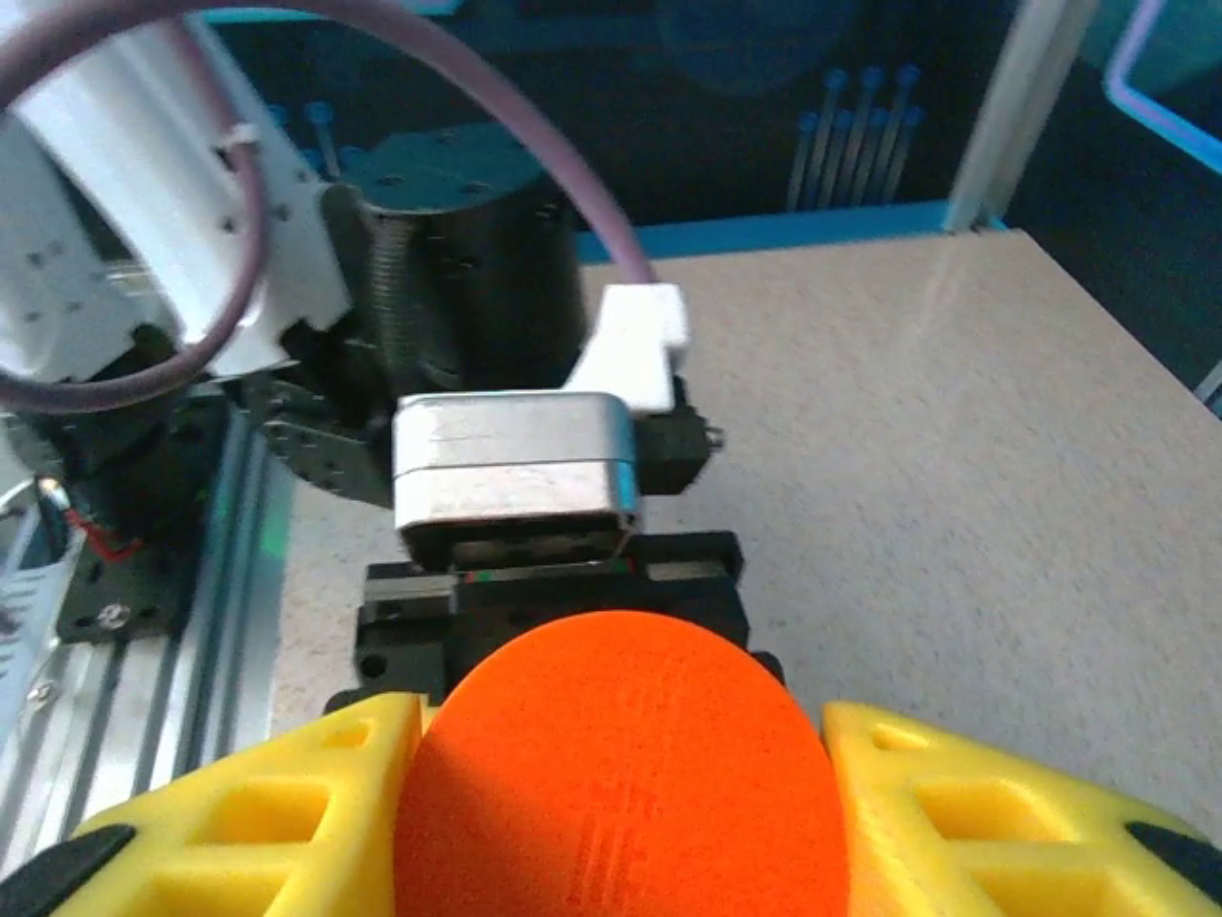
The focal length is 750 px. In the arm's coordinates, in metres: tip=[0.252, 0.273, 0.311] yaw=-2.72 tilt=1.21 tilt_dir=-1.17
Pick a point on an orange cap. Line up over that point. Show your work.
Orange cap: pixel (621, 765)
Where the gripper would land: (624, 743)
Error right in the picture ≈ -0.001 m
Error up in the picture ≈ -0.009 m
Picture right, in the arm's axes = (cos(yaw), sin(yaw)) = (cos(-2.72), sin(-2.72)) = (-0.912, -0.409)
Picture up, in the arm's axes = (-sin(yaw), cos(yaw)) = (0.409, -0.912)
Move = error right × picture right + error up × picture up = -0.001 × (-0.912, -0.409) + (-0.009) × (0.409, -0.912) = (-0.003, 0.009) m
Goal = tip + move = (0.252, 0.273) + (-0.003, 0.009) = (0.249, 0.282) m
Length of the move = √((-0.003)² + 0.009²) = 0.009 m
Already lined up (within 0.02 m)? 0.009 < 0.02, so yes
